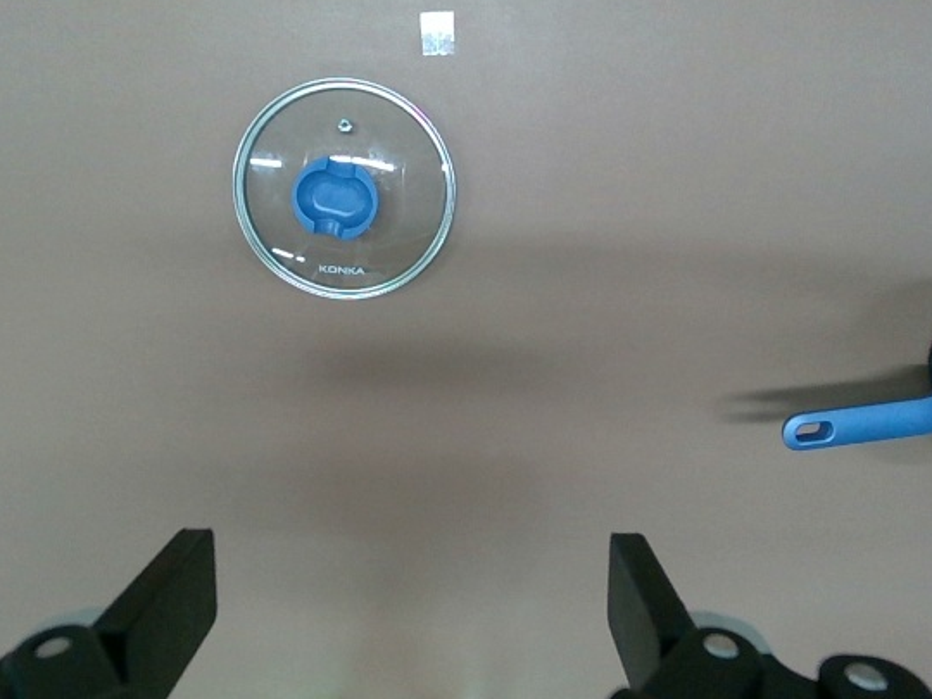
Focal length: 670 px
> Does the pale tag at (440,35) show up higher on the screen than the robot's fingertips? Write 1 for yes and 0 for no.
1
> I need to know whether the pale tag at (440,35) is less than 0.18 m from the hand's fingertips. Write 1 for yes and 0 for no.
0
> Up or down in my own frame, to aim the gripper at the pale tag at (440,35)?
up
